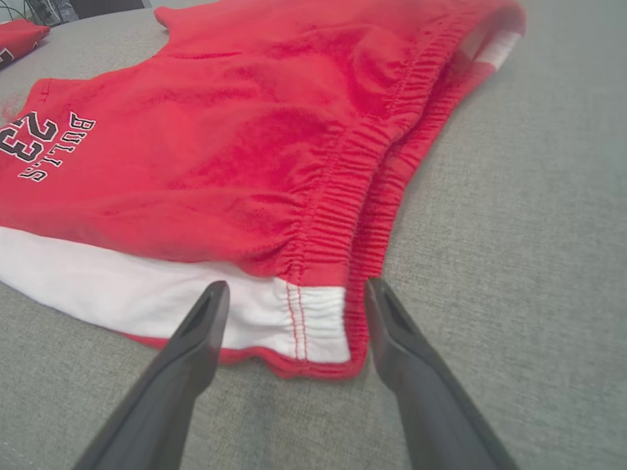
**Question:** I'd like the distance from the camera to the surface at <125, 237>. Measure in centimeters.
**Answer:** 13.9 cm

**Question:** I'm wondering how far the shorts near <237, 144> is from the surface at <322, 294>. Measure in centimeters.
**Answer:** 8.4 cm

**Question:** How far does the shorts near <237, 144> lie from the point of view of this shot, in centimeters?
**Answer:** 14.9 cm

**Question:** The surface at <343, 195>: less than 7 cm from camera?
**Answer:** no

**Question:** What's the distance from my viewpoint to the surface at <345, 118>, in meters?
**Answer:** 0.139 m

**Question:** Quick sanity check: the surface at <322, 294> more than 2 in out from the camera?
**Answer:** yes

